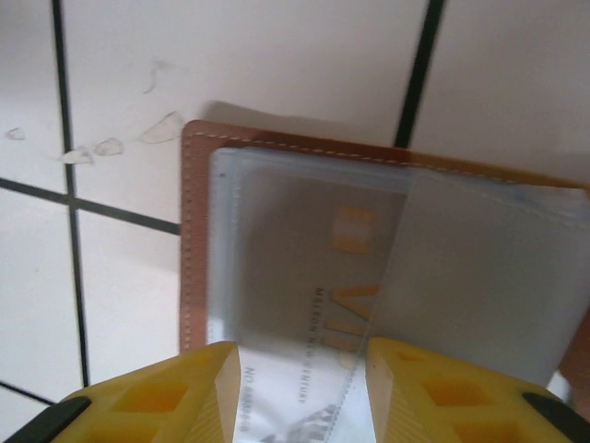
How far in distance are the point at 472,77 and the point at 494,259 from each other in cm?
4.0

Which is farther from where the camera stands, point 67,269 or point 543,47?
point 67,269

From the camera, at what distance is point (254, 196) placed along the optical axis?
88 millimetres

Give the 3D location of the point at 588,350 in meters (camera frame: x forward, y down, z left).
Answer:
(0.080, 0.028, -0.065)

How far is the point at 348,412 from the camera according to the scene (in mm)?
100

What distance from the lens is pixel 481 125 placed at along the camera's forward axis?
8.2 centimetres

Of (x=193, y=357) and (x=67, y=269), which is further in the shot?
(x=67, y=269)

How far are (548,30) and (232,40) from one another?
0.07 meters

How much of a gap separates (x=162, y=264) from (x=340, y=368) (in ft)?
0.21

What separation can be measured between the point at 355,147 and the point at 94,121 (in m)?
0.08

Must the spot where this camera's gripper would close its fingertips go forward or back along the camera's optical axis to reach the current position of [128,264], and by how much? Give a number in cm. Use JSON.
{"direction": "forward", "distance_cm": 3.0}

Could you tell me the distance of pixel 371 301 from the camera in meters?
0.09

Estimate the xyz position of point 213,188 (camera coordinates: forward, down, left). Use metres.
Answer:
(0.095, -0.010, 0.021)

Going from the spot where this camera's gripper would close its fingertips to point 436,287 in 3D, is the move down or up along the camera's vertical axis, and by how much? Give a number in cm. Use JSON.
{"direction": "up", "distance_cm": 2.0}

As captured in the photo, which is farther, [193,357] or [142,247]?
[142,247]

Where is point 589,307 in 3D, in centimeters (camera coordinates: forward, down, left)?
(7.8, 1.8, -6.3)

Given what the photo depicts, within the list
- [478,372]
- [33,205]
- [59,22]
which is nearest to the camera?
[478,372]

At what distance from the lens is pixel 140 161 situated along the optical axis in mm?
109

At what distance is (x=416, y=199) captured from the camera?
0.257 ft

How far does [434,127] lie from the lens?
8.5 centimetres

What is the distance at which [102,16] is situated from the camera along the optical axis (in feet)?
0.32

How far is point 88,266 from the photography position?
0.13 metres

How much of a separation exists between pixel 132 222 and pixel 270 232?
0.05m

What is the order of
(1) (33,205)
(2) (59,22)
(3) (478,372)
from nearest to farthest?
(3) (478,372)
(2) (59,22)
(1) (33,205)

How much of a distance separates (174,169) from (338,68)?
5.4 cm

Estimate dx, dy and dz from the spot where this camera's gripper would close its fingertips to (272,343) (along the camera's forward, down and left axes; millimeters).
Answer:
(6, -2, 8)

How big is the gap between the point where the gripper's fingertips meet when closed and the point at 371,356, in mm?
18
